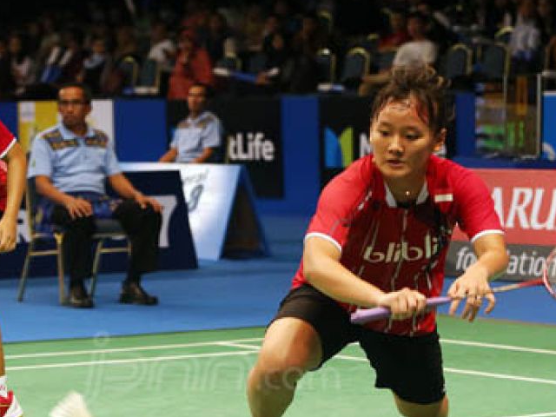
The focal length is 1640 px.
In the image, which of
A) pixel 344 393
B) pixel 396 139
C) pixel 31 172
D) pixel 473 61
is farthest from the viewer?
pixel 473 61

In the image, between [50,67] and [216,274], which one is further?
[50,67]

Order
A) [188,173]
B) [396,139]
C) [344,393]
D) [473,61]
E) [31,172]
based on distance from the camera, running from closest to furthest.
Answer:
[396,139]
[344,393]
[31,172]
[188,173]
[473,61]

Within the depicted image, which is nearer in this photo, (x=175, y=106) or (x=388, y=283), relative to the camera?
(x=388, y=283)

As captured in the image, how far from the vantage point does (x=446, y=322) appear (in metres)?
11.2

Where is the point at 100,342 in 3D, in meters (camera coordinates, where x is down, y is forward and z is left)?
(0.86, 10.44, 1.14)

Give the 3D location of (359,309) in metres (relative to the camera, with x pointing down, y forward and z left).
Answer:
(0.36, 5.80, -0.29)

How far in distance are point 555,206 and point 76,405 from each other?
7.03 metres

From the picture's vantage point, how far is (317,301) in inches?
221

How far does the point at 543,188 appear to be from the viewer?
13.2 meters

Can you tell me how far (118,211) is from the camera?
12592 millimetres

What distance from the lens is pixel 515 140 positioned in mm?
15626

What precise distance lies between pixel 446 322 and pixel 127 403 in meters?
3.77

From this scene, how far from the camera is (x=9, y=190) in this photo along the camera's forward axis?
7312mm

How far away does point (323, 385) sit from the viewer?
27.8 feet

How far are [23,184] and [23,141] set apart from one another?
14743 mm

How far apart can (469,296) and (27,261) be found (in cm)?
800

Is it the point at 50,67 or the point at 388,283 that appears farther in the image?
the point at 50,67

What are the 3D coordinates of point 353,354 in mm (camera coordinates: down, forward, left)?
(867, 9778, -447)

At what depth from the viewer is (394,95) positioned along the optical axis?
214 inches

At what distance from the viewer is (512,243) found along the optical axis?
43.5 ft

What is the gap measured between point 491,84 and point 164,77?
8427 millimetres

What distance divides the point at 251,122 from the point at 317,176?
1289mm
